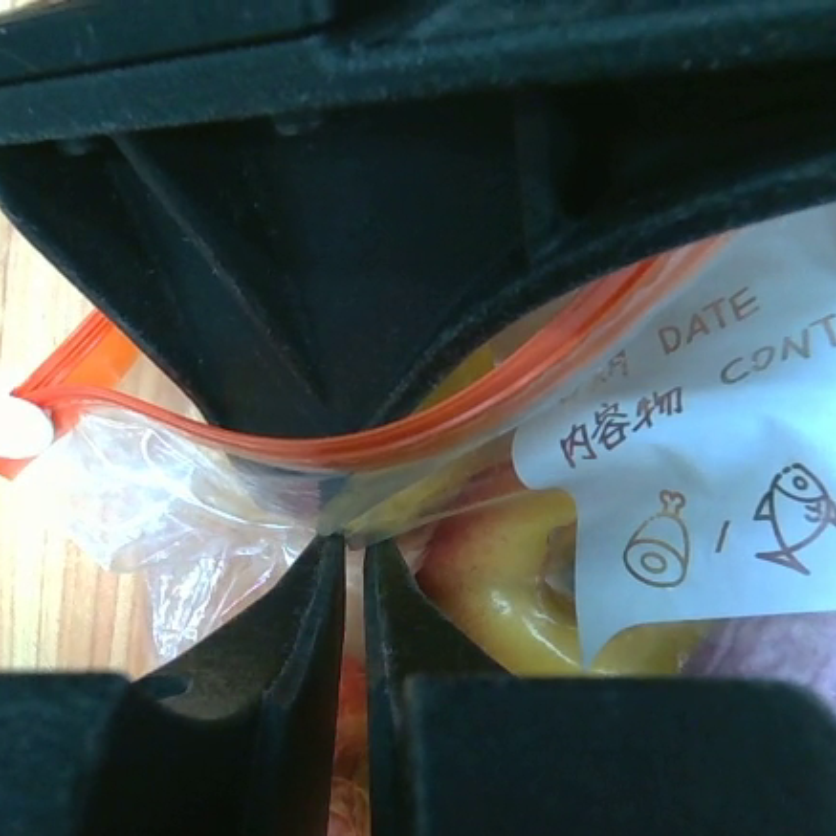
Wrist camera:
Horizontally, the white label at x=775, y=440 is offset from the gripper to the right.
